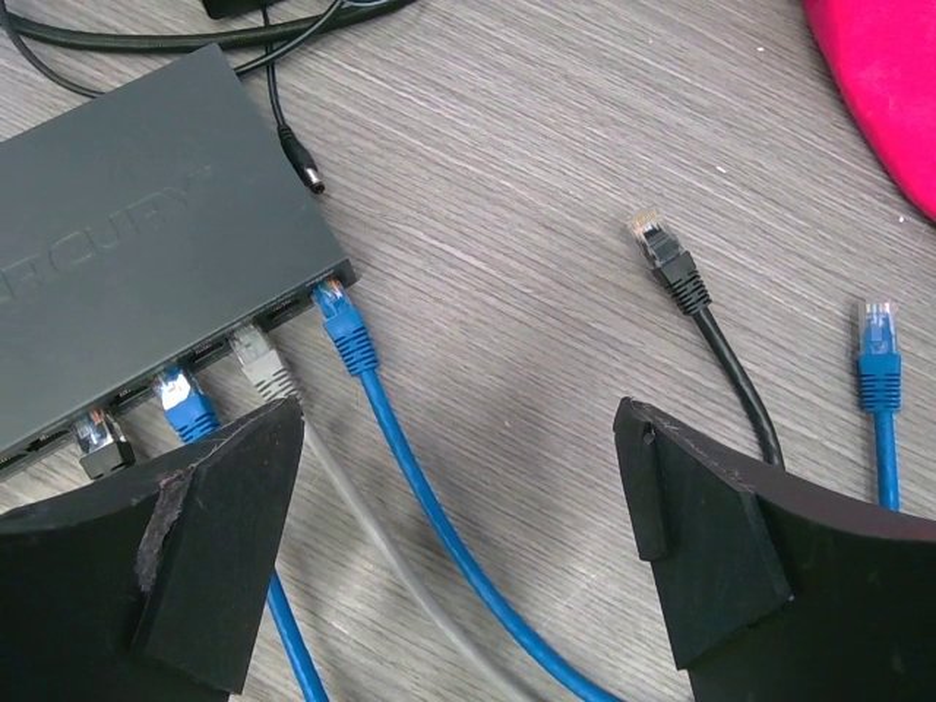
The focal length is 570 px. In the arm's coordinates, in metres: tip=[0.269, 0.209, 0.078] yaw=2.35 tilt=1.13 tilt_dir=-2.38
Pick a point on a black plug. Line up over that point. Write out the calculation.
Black plug: pixel (303, 164)
Where the gripper would land: (455, 442)
Gap right in the image ≈ -0.061 m
Gap up in the image ≈ 0.105 m
Image right, in the arm's axes = (cos(yaw), sin(yaw)) = (cos(2.35), sin(2.35)) = (-0.703, 0.711)
Image up, in the arm's axes = (-sin(yaw), cos(yaw)) = (-0.711, -0.703)
Move = gap right × image right + gap up × image up = -0.061 × (-0.703, 0.711) + 0.105 × (-0.711, -0.703) = (-0.032, -0.117) m
Target = tip + move = (0.269, 0.209) + (-0.032, -0.117) = (0.237, 0.092) m
Distance to move = √((-0.032)² + (-0.117)²) = 0.121 m
Lined up before moving (within 0.02 m)? 0.121 ≥ 0.02, so no
